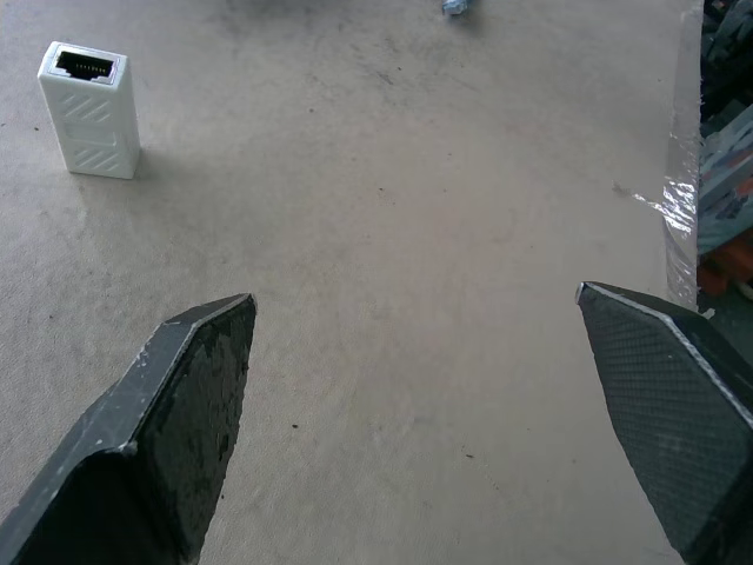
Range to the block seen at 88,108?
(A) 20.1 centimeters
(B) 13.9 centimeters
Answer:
(B)
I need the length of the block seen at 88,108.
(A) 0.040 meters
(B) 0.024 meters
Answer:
(A)
